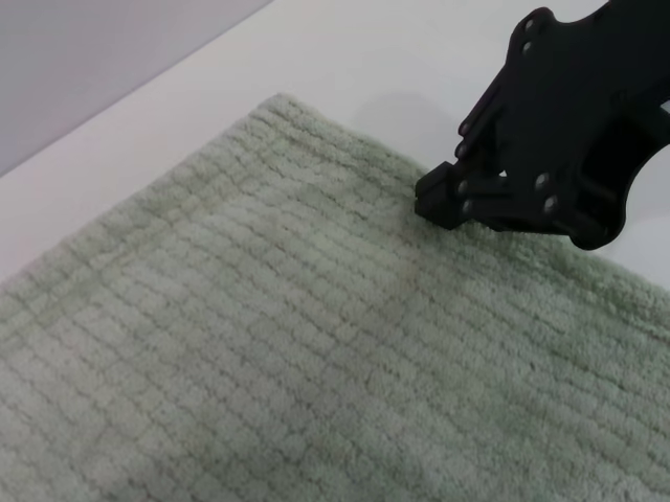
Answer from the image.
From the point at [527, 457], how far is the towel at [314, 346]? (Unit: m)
0.078
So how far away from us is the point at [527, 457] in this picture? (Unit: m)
0.202
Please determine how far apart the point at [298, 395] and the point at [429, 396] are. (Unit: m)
0.044
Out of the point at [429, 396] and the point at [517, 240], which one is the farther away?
point at [517, 240]
